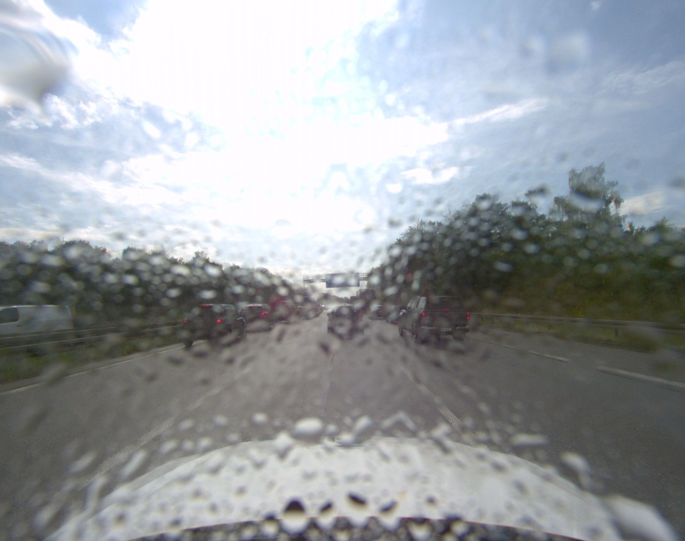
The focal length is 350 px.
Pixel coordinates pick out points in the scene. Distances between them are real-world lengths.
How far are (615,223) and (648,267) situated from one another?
36.2 m

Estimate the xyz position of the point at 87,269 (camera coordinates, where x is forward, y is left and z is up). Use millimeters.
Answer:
(72994, 52842, -46)

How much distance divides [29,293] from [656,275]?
86525mm

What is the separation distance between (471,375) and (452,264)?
34178 mm

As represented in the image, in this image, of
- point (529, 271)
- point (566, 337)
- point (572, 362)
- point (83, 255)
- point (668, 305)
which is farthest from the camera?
point (83, 255)

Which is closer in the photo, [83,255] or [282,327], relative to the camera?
[282,327]

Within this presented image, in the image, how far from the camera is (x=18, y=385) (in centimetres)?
735

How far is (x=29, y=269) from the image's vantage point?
64014 mm

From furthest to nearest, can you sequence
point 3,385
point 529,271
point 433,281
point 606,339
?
point 433,281
point 529,271
point 606,339
point 3,385

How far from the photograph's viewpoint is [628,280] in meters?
22.0

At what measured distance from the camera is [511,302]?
3103 centimetres

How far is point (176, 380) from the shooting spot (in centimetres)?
713

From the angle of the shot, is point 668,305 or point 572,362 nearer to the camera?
point 572,362

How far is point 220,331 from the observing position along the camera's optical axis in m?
13.0

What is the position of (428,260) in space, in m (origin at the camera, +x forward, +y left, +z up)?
(54.41, -13.16, 1.40)

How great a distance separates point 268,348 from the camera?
12384 millimetres

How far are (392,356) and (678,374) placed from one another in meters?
6.12

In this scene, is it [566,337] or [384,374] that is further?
[566,337]

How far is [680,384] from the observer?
6092mm

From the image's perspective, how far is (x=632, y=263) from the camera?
25.1 m

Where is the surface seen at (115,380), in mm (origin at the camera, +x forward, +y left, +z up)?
(7092, 4707, -2258)

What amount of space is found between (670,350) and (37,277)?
8217 centimetres

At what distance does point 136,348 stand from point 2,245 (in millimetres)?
71811
